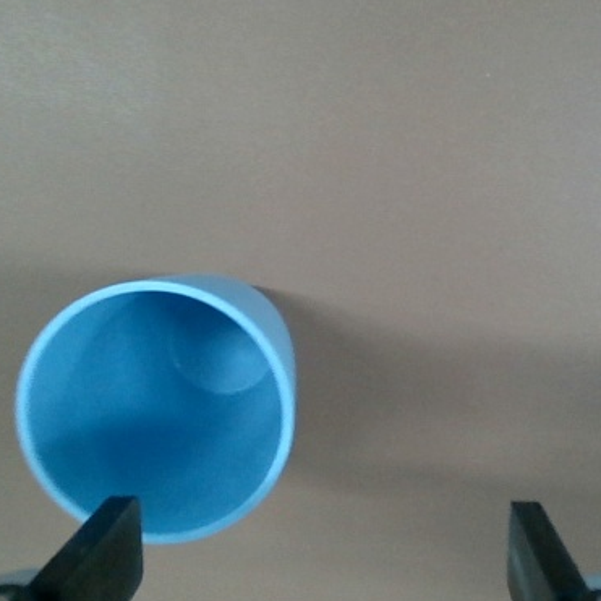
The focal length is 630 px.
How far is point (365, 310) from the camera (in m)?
0.28
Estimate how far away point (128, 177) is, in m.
0.27
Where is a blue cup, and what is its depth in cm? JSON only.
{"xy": [157, 394], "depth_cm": 26.4}
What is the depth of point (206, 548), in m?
0.30
